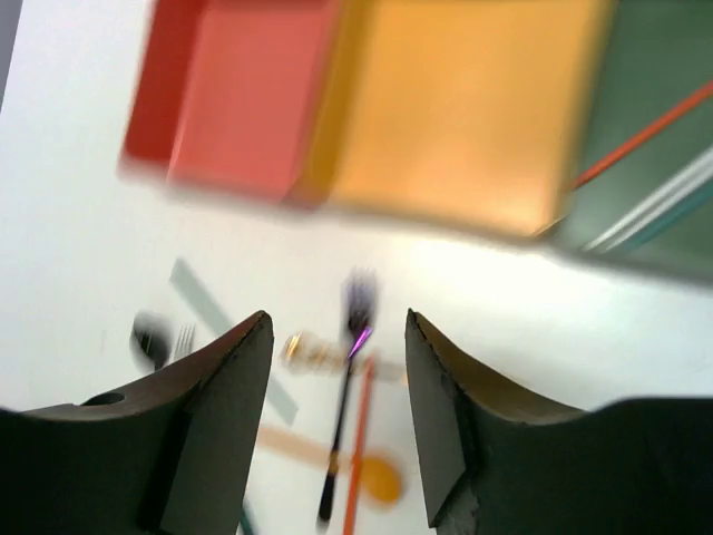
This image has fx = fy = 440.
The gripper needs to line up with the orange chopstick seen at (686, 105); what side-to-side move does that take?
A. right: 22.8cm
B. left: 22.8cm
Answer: A. right: 22.8cm
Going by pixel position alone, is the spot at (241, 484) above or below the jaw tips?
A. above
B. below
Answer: B. below
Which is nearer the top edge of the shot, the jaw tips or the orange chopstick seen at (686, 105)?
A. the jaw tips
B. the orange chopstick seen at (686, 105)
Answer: B. the orange chopstick seen at (686, 105)
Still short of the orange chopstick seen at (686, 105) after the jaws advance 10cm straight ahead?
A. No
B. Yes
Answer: B. Yes
